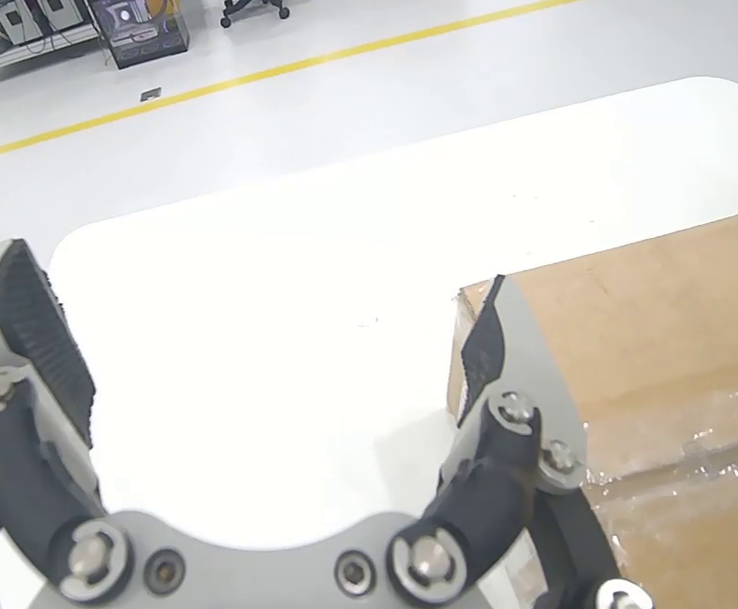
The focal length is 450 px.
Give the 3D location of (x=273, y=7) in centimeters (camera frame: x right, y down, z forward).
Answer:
(-58.8, -195.9, 269.9)

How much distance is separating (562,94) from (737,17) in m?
1.025

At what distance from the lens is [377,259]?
525 millimetres

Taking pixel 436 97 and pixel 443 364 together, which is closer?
pixel 443 364

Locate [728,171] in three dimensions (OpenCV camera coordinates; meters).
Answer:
(0.409, -0.152, 0.571)

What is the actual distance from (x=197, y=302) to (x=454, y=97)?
1.661 m

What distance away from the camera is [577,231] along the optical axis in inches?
21.01

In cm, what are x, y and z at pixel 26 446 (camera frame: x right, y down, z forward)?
(-5.7, 2.5, 6.6)

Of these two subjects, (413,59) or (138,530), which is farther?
(413,59)

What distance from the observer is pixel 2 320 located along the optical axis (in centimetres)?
7.5

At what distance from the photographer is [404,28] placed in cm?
227.3

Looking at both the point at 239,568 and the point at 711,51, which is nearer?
the point at 239,568

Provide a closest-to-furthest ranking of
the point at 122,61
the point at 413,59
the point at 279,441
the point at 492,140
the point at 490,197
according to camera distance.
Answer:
the point at 279,441
the point at 490,197
the point at 492,140
the point at 413,59
the point at 122,61

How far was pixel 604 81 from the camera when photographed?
5.972 feet

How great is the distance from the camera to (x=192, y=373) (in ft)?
1.457

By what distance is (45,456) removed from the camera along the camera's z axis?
6.7 cm

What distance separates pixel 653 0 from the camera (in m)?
2.202

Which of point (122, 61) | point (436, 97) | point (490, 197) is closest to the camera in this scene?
point (490, 197)

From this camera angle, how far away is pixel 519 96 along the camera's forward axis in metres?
1.803

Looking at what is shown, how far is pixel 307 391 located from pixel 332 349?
0.049m

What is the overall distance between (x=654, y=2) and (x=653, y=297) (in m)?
2.662

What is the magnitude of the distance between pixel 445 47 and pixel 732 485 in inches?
90.10
